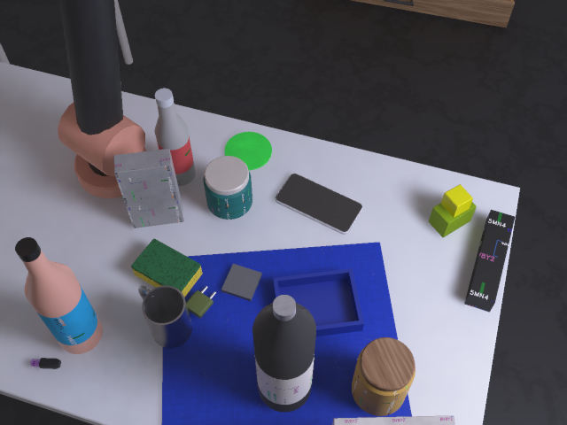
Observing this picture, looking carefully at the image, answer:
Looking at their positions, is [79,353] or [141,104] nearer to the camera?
[79,353]

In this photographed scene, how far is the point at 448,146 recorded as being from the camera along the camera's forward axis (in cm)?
221.1

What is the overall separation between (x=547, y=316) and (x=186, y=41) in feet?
4.929

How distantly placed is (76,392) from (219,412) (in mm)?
240

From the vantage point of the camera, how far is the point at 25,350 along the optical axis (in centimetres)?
119.2

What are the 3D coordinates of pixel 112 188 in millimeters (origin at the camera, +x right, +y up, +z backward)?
(-328, 47, -1333)

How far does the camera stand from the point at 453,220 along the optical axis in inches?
50.01

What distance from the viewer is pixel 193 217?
4.385 feet

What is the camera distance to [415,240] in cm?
130.8

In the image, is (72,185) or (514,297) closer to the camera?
(72,185)

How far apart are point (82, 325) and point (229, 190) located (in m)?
0.344

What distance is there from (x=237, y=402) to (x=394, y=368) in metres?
0.272

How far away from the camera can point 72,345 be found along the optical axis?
115.6cm

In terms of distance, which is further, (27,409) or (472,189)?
(27,409)

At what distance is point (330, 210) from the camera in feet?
4.379

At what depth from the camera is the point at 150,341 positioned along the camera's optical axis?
120.0cm

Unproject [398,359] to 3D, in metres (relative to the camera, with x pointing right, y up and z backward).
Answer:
(0.172, -0.220, -1.044)
